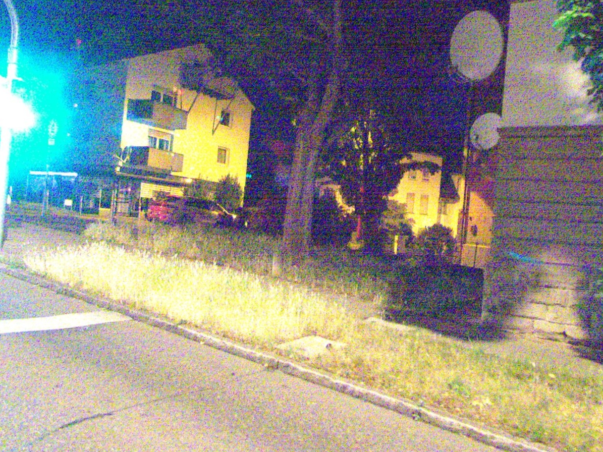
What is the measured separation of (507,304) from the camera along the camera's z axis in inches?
280

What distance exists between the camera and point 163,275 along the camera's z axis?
25.2ft

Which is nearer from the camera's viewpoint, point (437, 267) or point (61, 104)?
point (437, 267)

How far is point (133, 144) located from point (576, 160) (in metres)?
28.4

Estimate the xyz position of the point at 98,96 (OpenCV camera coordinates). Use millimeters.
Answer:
(-12481, -7730, 32044)

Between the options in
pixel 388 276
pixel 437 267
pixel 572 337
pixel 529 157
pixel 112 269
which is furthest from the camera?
pixel 437 267

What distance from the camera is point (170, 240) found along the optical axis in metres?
12.6

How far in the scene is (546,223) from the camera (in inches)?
271

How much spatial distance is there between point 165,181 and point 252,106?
10163mm

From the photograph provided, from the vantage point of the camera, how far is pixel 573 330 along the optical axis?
6577mm

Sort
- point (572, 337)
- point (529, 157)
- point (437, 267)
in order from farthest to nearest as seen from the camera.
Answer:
point (437, 267)
point (529, 157)
point (572, 337)

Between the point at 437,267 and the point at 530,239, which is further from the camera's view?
the point at 437,267

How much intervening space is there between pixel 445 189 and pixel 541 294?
3740 cm

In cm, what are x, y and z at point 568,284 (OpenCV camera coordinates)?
(370, 79, 661)

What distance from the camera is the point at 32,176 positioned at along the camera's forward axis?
3645cm

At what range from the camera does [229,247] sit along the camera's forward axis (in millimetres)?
13775

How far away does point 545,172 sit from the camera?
22.7 feet

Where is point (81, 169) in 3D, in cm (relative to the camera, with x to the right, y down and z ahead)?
(-1341, -336, 3199)

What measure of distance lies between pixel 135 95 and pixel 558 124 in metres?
28.4

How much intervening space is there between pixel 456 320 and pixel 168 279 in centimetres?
440

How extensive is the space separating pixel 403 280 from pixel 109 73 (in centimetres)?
2667

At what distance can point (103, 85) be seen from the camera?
1251 inches

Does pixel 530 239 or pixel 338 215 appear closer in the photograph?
pixel 530 239
